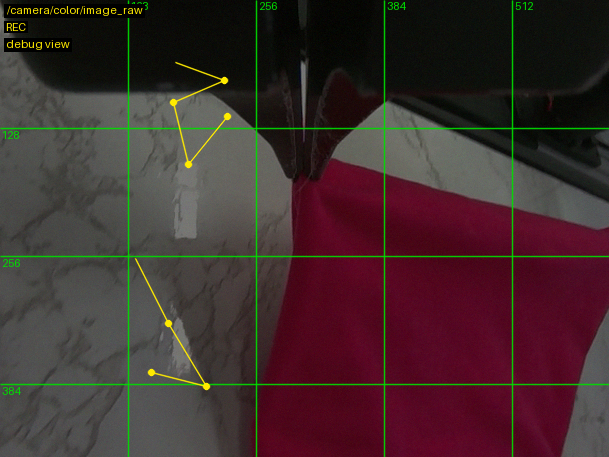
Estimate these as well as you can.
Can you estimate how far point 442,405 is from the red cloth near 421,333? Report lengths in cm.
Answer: about 4.6 centimetres
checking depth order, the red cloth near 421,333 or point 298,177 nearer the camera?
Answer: point 298,177
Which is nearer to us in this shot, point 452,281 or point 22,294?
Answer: point 22,294
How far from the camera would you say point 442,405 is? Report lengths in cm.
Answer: about 22.1 centimetres
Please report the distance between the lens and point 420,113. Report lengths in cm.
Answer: about 33.3 centimetres
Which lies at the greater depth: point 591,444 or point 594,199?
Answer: point 594,199
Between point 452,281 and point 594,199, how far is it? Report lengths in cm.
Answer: about 41.8 centimetres
